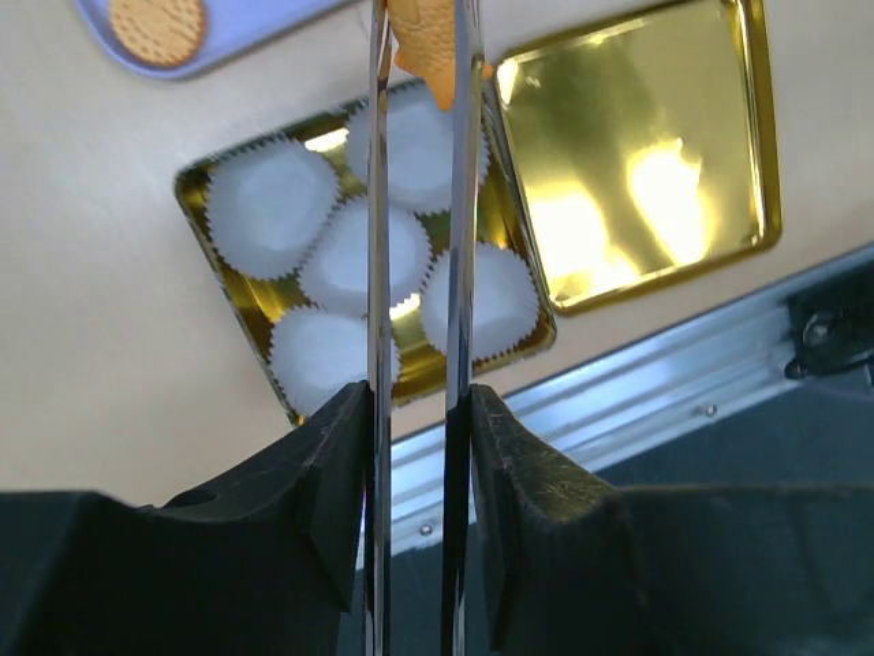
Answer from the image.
Input: After turning this image 90 degrees to the left, is the gold square metal tin located at (638, 115) in the top or bottom half?
Output: Top.
Input: Which half of the picture (right or left) would you mask so that the orange cookie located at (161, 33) disappears?
Output: Left.
Input: When listing objects in order starting from the image's right edge, does the orange cookie come after or before the gripper?
Output: After.
